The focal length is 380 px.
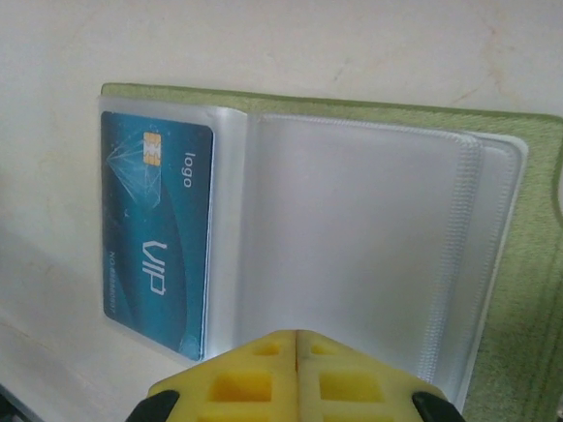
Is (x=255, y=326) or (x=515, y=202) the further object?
(x=255, y=326)

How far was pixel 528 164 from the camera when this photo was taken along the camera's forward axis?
3.52 inches

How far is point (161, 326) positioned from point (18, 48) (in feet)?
0.485

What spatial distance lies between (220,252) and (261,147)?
0.038m

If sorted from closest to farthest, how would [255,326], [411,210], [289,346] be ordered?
[289,346]
[411,210]
[255,326]

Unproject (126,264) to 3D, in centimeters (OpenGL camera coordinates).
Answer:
(-6.0, -2.1, -14.8)

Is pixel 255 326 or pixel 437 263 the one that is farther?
pixel 255 326

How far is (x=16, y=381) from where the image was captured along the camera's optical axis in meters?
0.245

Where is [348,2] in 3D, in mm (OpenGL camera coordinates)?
(18, 57, -104)

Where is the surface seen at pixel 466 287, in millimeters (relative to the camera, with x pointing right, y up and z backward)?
(48, -20, -97)

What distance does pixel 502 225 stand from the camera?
0.092m

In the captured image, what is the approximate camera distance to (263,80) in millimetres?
121

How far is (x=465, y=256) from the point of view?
0.316 ft

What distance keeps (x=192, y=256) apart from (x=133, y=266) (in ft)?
0.103

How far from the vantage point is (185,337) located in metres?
0.138

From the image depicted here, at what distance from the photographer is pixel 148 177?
13.5 centimetres

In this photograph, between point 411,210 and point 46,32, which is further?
point 46,32

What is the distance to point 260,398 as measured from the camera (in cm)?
7.4

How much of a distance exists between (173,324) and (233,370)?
75 millimetres

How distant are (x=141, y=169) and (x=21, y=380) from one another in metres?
0.198

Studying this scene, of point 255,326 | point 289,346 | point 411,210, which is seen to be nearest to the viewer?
point 289,346

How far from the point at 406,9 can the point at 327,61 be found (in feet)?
0.081

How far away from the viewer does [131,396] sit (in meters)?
0.187
